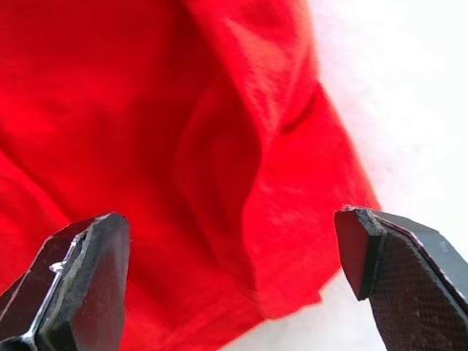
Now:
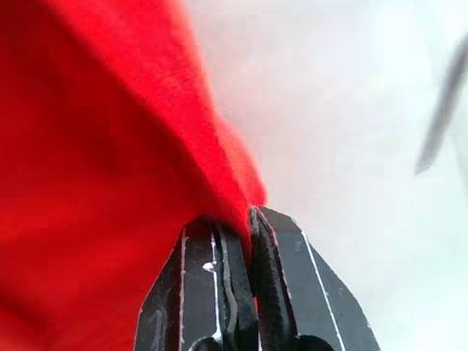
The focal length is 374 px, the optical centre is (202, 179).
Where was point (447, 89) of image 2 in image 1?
out of view
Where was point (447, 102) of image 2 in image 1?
out of view
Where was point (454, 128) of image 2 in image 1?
out of view
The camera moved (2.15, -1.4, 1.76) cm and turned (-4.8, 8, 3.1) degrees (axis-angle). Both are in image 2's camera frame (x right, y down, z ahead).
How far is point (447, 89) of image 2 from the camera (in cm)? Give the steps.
Same point in image 1: out of view, so can't triangulate
Depth by eye ≈ 15.1 cm
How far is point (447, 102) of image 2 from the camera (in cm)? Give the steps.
Same point in image 1: out of view, so can't triangulate
Depth by eye ≈ 15.3 cm
